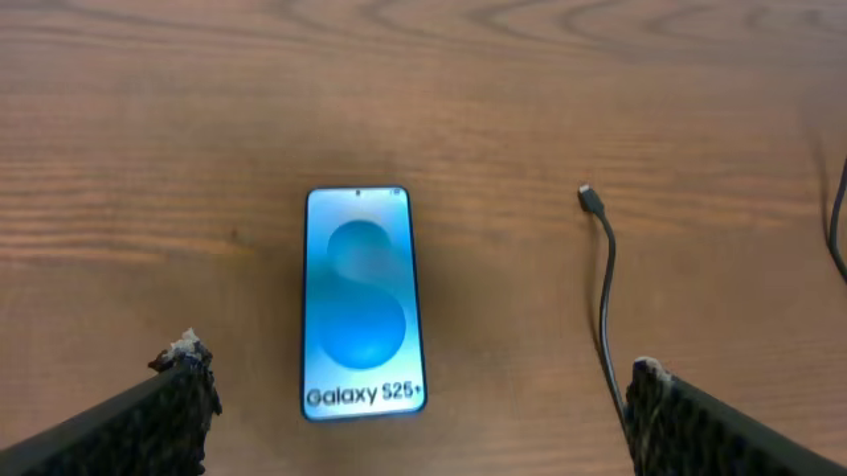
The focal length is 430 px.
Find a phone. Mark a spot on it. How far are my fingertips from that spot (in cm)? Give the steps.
Where the fingertips would meet: at (422, 390), depth ≈ 9.5 cm
Phone: at (363, 381), depth ≈ 26.2 cm
Forward = object depth − fingertip depth = 26.2 − 9.5 = 16.7 cm
Right of the fingertips ≈ -3.8 cm
Down from the fingertips ≈ 5.4 cm
Total distance = √(forward² + right² + down²) = √(16.7² + (-3.8)² + 5.4²) = 18.0 cm
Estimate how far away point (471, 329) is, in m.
0.295
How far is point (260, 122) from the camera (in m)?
0.345
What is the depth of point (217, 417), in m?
0.252
